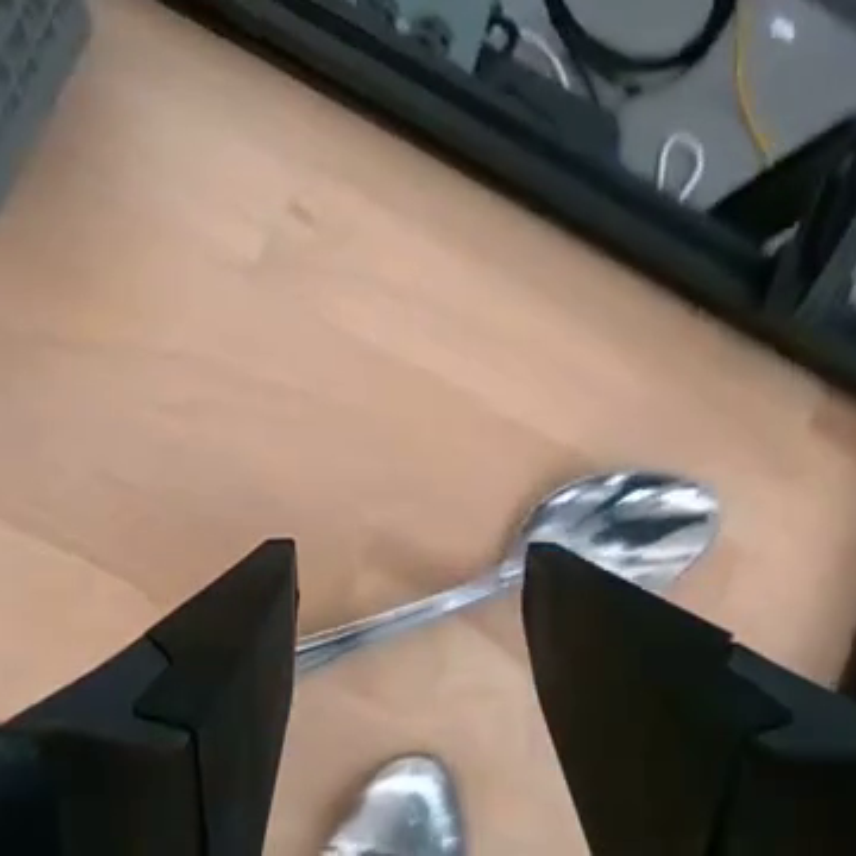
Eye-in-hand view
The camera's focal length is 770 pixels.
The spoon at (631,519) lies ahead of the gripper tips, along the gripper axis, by 11.1 centimetres.
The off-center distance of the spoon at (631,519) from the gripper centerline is 7.7 centimetres right.
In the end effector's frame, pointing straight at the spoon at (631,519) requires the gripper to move down.
